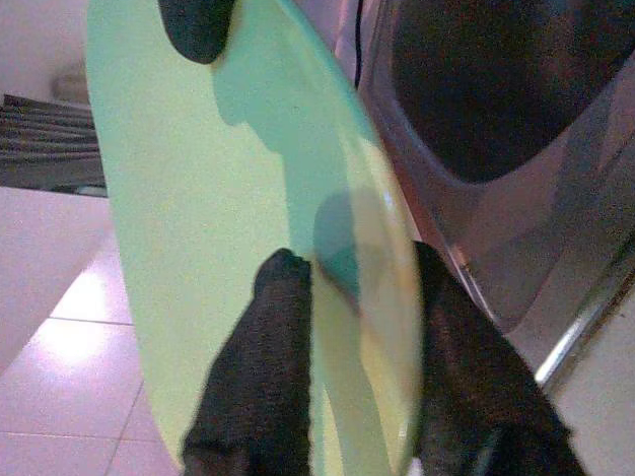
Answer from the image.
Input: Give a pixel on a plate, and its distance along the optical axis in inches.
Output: column 222, row 226, 5.9 inches
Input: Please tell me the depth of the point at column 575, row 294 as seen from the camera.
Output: ~4.8 inches.
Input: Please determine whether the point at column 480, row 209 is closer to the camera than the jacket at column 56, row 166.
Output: Can't see any jacket.
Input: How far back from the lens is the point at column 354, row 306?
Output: ~3.6 inches.
